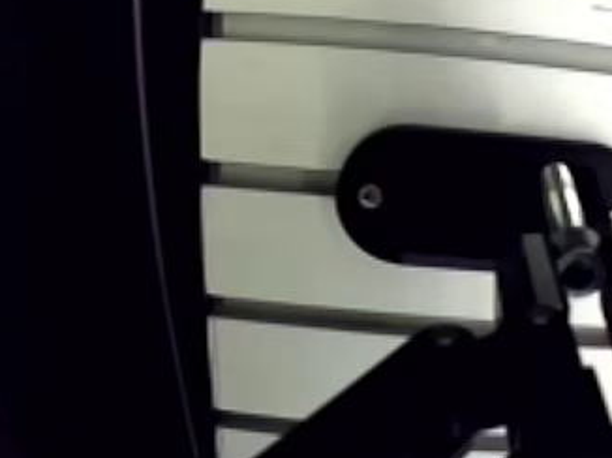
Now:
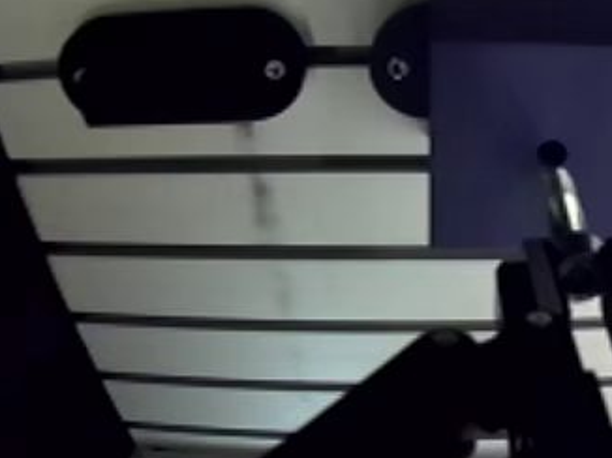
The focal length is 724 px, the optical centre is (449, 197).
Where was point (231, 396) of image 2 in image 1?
out of view
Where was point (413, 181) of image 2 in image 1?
out of view
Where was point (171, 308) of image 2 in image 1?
out of view
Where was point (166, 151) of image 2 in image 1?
[435, 309]
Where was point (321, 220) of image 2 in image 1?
hidden
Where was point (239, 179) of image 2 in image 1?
hidden
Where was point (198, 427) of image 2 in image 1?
out of view
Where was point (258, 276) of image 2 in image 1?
out of view
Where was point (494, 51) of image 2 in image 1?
out of view
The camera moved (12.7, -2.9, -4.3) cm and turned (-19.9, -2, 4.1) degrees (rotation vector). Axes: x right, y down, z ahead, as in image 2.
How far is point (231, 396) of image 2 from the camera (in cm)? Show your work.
Same point in image 1: out of view, so can't triangulate
Estimated depth ≈ 39.8 cm
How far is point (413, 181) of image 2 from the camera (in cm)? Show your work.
Same point in image 1: out of view, so can't triangulate
Estimated depth ≈ 31.0 cm
